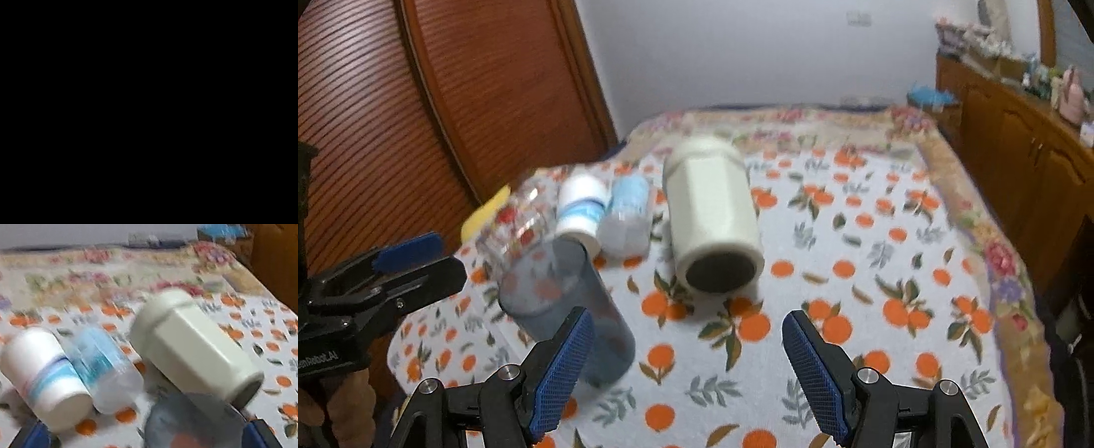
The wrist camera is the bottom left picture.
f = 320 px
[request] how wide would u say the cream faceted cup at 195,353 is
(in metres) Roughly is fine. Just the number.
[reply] 0.07
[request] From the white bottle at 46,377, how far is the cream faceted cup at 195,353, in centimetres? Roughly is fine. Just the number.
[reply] 14
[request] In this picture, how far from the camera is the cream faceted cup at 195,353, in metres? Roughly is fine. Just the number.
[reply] 0.30
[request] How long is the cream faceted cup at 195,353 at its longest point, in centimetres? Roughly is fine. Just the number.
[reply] 15
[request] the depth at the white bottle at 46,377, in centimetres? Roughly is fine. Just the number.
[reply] 27
